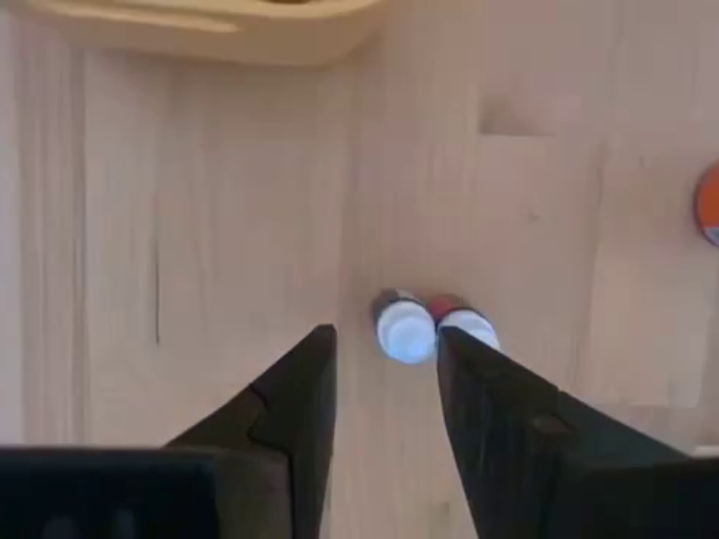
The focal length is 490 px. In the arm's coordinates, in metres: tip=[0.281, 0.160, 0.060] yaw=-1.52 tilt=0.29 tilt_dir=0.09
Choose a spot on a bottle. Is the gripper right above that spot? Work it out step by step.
Bottle: pixel (406, 334)
Going straight down, the gripper lands at: (379, 319)
Offset right in the picture ≈ 0.008 m
Offset up in the picture ≈ -0.004 m
Picture right, in the arm's axes = (cos(yaw), sin(yaw)) = (cos(-1.52), sin(-1.52)) = (0.051, -0.999)
Picture up, in the arm's axes = (-sin(yaw), cos(yaw)) = (0.999, 0.051)
Move = offset right × picture right + offset up × picture up = 0.008 × (0.051, -0.999) + (-0.004) × (0.999, 0.051) = (-0.004, -0.008) m
Target = tip + move = (0.281, 0.160) + (-0.004, -0.008) = (0.277, 0.152) m
Distance to move = √((-0.004)² + (-0.008)²) = 0.009 m
Lined up (within 0.02 m)? 0.009 < 0.02, so yes
